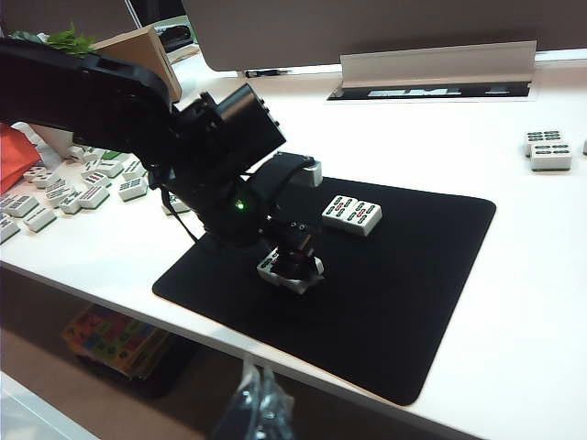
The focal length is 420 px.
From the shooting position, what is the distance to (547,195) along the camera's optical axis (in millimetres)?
507

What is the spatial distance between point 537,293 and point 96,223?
2.188 ft

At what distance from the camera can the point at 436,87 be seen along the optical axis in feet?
2.62

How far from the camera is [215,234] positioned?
417 millimetres

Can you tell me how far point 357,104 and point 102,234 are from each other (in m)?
0.53

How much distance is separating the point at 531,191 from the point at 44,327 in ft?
6.14

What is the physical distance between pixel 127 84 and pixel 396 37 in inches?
27.04

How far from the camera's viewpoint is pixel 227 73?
1181 mm

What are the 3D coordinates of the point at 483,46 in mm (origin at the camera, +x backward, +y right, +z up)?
(-754, 333, 310)

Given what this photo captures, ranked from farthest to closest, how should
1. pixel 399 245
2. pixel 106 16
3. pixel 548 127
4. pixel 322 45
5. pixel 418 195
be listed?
pixel 106 16
pixel 322 45
pixel 548 127
pixel 418 195
pixel 399 245

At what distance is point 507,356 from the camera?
1.218ft

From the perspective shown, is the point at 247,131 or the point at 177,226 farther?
the point at 177,226

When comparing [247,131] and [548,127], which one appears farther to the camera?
[548,127]

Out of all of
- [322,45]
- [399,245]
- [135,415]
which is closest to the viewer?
[399,245]

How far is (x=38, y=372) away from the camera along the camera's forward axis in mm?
1554

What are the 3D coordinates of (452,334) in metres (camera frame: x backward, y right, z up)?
(-0.400, 0.147, -0.110)

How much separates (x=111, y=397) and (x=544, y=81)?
148.8 centimetres

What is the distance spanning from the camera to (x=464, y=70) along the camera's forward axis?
79.2 cm

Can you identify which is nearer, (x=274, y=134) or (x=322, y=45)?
(x=274, y=134)

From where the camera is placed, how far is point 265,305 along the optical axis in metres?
0.48

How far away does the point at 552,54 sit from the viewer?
30.46 inches

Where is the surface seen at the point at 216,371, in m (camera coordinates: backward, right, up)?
(-1.365, -0.267, -0.499)

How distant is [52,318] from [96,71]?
179.0cm
